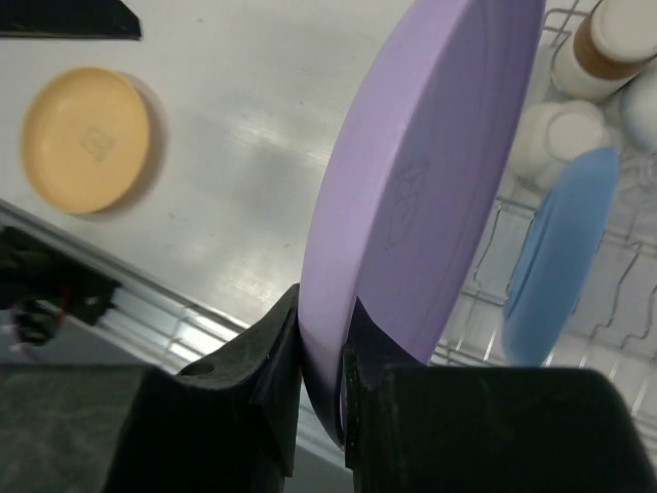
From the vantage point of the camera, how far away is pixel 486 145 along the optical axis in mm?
217

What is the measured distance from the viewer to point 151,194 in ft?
1.767

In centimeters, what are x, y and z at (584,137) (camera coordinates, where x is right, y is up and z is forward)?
(23.5, 10.2, 37.9)

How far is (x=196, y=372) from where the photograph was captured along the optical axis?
73mm

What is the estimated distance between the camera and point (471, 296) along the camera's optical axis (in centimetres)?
45.4

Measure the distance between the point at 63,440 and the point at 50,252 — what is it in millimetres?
638

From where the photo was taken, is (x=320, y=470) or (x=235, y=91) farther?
(x=235, y=91)

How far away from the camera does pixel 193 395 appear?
43 millimetres

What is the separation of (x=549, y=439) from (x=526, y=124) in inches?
16.99

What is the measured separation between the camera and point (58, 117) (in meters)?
0.566

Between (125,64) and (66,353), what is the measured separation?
0.409 meters

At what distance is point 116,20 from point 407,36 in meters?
0.245

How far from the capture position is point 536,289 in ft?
0.901

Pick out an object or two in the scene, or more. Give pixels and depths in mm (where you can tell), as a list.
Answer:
- white bowl (559,139): 385 mm
- blue plate (559,257): 261 mm
- purple plate (431,164)
- brown cup (606,46): 339 mm
- dish rack (616,308): 426 mm

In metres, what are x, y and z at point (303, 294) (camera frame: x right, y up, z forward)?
(-0.009, -0.013, 0.105)

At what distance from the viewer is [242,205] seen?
1.682 ft

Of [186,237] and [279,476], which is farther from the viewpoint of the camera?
[186,237]

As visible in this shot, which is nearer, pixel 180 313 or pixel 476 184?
pixel 476 184
